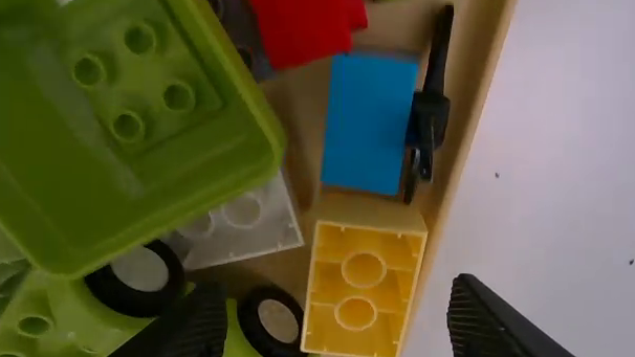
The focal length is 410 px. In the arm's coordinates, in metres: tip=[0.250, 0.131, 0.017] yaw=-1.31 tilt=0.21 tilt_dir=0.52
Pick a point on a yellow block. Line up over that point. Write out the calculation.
Yellow block: at (365, 293)
Where the gripper would land: (343, 247)
Offset right in the image ≈ 0.006 m
Offset up in the image ≈ -0.015 m
Image right, in the arm's axes = (cos(yaw), sin(yaw)) = (cos(-1.31), sin(-1.31)) = (0.258, -0.966)
Image up, in the arm's axes = (-sin(yaw), cos(yaw)) = (0.966, 0.258)
Move = offset right * image right + offset up * image up = 0.006 * (0.258, -0.966) + (-0.015) * (0.966, 0.258) = (-0.013, -0.010) m
New position = tip + move = (0.250, 0.131) + (-0.013, -0.010) = (0.237, 0.121) m
Distance to move = sqrt((-0.013)^2 + (-0.010)^2) = 0.016 m
Lined up before moving (within 0.02 m)? 0.016 < 0.02, so yes
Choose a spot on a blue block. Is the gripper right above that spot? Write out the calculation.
Blue block: at (371, 121)
Where the gripper would land: (343, 247)
Offset right in the image ≈ 0.007 m
Offset up in the image ≈ 0.039 m
Image right, in the arm's axes = (cos(yaw), sin(yaw)) = (cos(-1.31), sin(-1.31)) = (0.258, -0.966)
Image up, in the arm's axes = (-sin(yaw), cos(yaw)) = (0.966, 0.258)
Move = offset right * image right + offset up * image up = 0.007 * (0.258, -0.966) + 0.039 * (0.966, 0.258) = (0.039, 0.003) m
New position = tip + move = (0.250, 0.131) + (0.039, 0.003) = (0.289, 0.134) m
Distance to move = sqrt(0.039^2 + 0.003^2) = 0.039 m
Lined up (within 0.02 m)? 0.039 >= 0.02, so no
